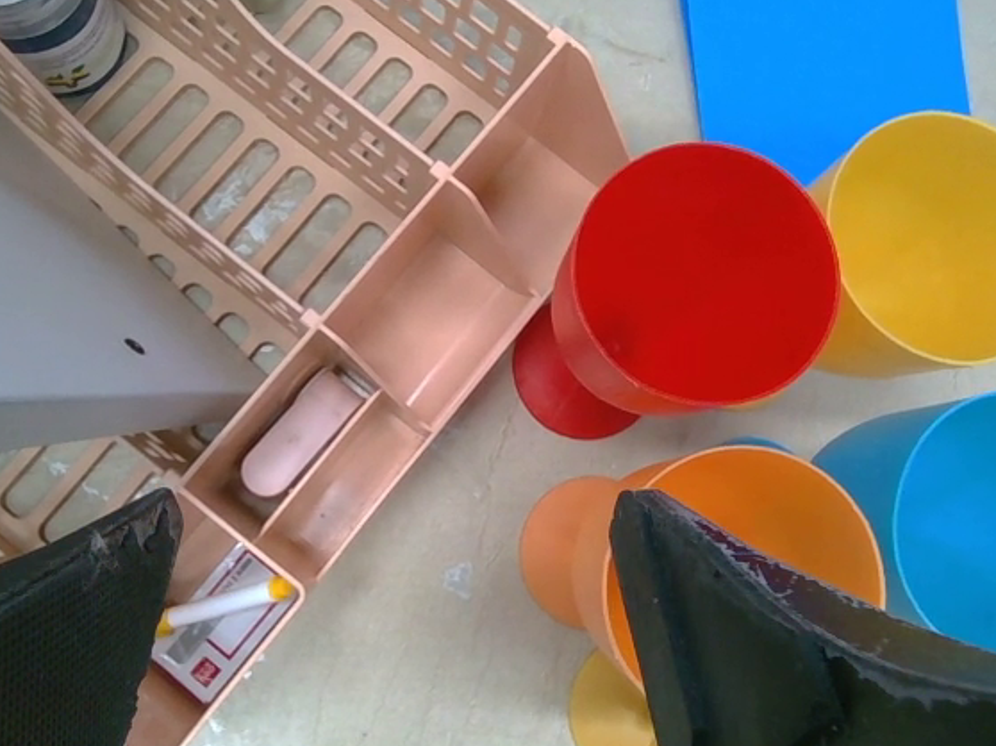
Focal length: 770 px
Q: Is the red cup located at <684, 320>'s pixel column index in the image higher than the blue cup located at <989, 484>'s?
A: no
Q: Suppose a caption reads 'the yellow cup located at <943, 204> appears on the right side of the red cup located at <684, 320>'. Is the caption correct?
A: yes
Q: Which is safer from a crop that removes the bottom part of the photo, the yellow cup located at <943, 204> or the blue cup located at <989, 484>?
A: the yellow cup
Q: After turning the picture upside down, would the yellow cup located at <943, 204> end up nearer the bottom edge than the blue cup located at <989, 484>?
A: yes
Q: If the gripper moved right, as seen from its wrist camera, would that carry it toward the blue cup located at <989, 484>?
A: yes
